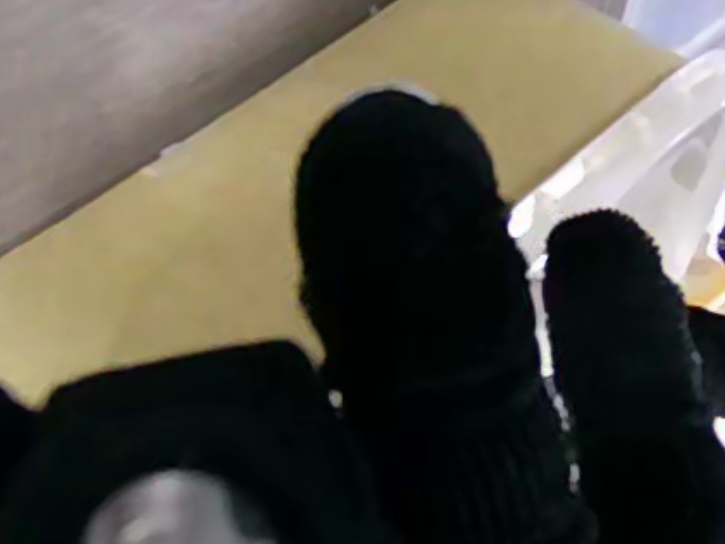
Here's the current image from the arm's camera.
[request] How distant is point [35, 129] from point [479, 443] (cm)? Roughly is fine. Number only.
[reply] 11
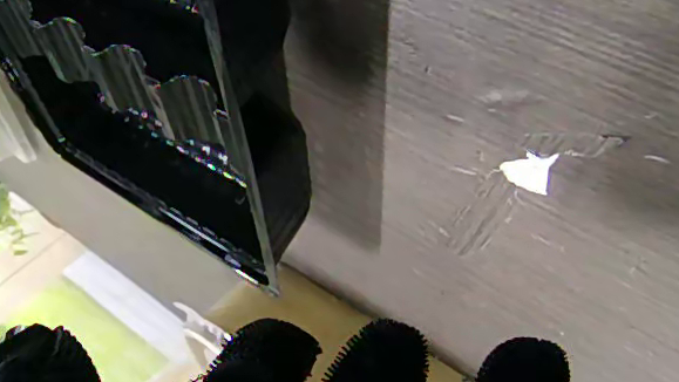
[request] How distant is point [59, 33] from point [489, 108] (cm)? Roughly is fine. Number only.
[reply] 14
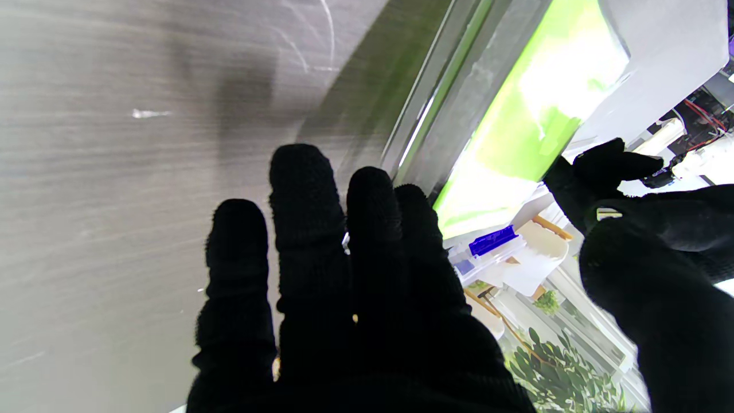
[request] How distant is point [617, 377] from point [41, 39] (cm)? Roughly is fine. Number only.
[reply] 110
